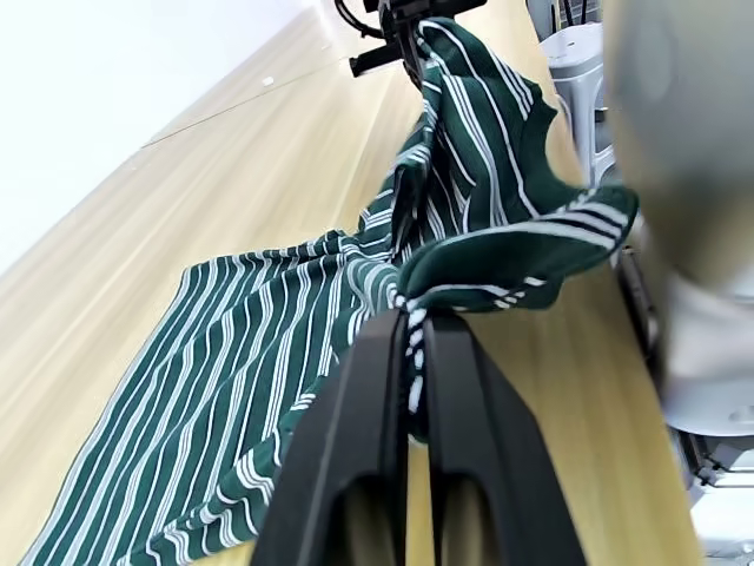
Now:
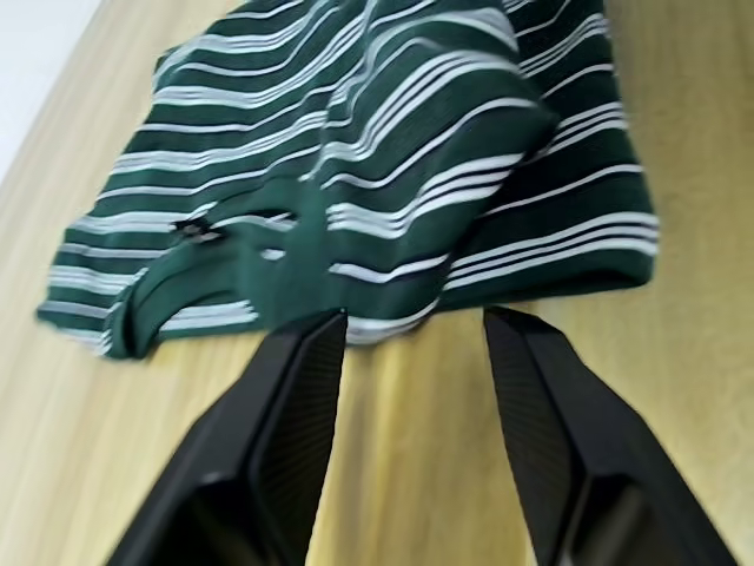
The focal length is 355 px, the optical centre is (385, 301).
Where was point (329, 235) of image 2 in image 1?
moved
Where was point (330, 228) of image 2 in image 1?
moved
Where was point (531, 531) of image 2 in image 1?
on the gripper
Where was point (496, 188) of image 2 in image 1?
moved
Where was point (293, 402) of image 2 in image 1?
on the gripper
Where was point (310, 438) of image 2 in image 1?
on the gripper
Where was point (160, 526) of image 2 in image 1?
on the gripper
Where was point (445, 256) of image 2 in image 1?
moved
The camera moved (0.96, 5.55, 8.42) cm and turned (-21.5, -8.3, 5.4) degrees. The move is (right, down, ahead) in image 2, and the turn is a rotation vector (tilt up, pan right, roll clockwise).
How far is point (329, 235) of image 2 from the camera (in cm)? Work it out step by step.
Same point in image 1: it moved, so can't triangulate
Depth by eye ≈ 14.0 cm
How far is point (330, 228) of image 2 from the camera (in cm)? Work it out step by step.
Same point in image 1: it moved, so can't triangulate
Depth by eye ≈ 14.0 cm
